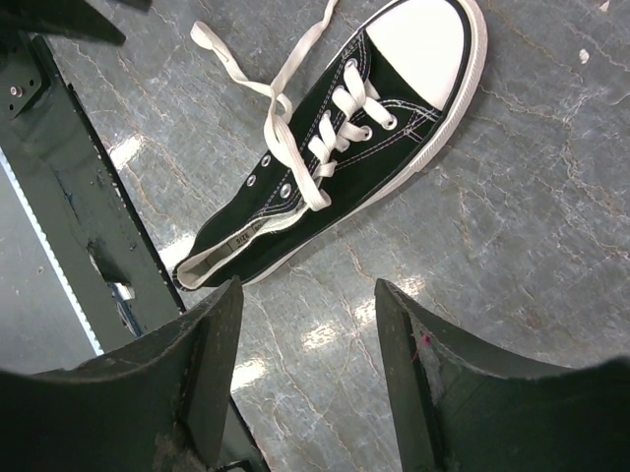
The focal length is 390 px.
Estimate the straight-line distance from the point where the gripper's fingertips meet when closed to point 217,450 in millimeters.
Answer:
62

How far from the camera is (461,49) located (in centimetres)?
21.4

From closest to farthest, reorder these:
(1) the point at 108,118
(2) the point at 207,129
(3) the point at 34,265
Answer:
(2) the point at 207,129, (1) the point at 108,118, (3) the point at 34,265

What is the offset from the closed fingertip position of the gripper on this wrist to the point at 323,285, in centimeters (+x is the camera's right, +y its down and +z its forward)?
(1.0, 1.7, 15.2)

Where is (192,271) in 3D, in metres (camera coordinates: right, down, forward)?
(-0.082, 0.024, 0.262)

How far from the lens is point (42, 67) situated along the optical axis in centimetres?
38.1

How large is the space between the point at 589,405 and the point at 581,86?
0.822 ft

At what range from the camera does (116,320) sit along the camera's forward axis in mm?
383

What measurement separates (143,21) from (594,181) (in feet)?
1.213

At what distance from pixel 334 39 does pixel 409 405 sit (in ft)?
0.840

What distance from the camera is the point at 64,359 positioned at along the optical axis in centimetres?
42.0

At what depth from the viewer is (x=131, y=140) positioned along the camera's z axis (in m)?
0.355

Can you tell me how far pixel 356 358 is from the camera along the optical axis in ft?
0.978

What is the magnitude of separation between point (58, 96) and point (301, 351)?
0.345 m

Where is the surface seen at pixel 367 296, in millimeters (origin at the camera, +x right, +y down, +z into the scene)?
(41, 45, 289)

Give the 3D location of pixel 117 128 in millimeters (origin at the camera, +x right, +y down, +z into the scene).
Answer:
(-184, -102, 359)

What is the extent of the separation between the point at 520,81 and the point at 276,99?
154 millimetres

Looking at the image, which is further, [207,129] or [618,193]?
[207,129]

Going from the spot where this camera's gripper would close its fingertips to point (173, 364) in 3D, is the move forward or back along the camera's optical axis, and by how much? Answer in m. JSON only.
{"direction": "back", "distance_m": 0.072}

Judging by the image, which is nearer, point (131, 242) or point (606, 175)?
point (606, 175)

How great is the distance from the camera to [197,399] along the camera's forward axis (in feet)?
0.300

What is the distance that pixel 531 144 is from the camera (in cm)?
23.9

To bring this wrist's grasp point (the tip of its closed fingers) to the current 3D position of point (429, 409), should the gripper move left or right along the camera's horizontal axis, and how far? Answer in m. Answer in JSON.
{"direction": "right", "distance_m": 0.027}

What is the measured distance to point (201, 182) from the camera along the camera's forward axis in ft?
1.087

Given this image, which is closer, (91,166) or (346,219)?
(346,219)

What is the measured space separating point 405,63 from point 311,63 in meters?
0.088

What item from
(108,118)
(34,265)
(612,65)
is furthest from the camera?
(34,265)
